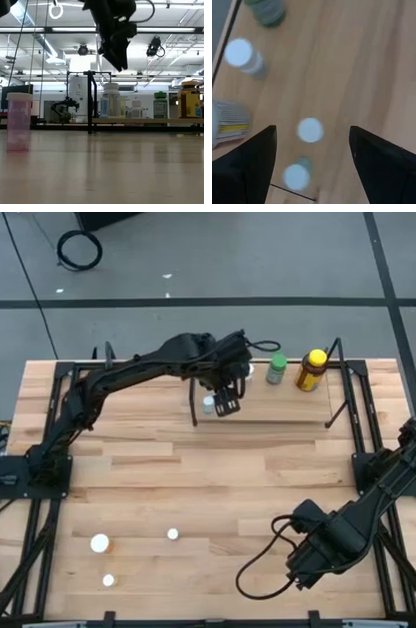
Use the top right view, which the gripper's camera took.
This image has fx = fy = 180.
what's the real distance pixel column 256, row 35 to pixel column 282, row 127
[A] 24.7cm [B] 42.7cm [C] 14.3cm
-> C
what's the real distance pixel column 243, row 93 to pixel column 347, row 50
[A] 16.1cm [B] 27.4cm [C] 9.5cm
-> A
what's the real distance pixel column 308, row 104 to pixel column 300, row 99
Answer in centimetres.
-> 1.3cm
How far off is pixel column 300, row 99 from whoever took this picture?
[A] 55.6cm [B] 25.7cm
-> B
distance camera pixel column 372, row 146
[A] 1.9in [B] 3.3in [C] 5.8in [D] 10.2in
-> B
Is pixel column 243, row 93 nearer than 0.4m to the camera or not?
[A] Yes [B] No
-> A
